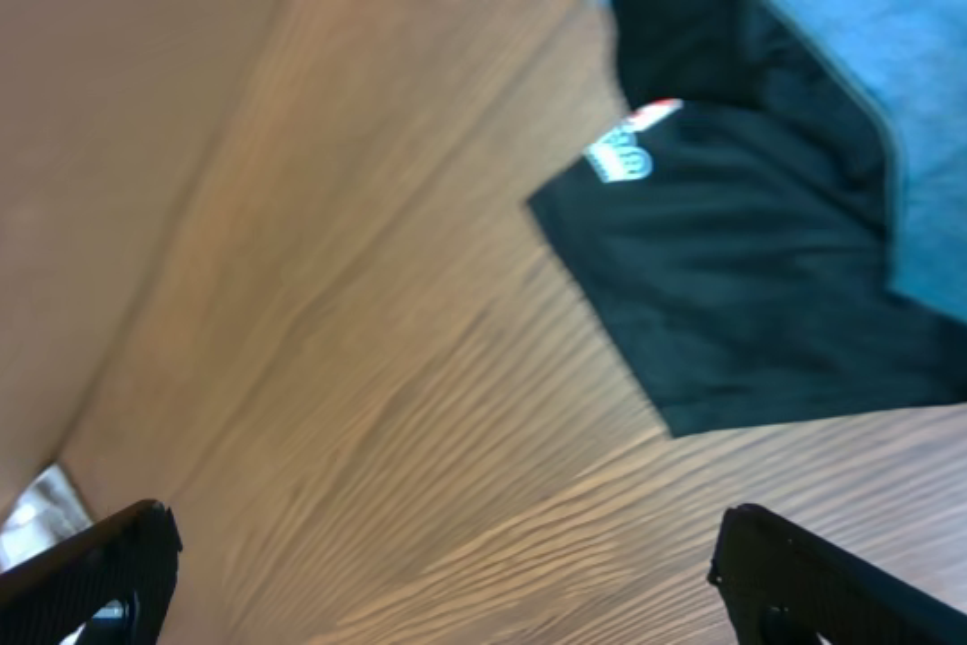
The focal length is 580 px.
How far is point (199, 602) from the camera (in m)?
0.672
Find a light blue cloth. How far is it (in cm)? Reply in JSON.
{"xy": [926, 56], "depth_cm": 20.5}
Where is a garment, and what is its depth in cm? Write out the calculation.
Location: (720, 240)
Edges: (611, 335), (885, 159)
Size in pixels = sqrt((885 - 611)^2 + (335 - 159)^2) = 326 px
Real size ≈ 14.9 cm
Distance = focal length * real size / size in pixels = 580 * 14.9 / 326 = 26.5 cm
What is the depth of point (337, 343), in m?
0.454
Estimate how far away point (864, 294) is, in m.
0.256
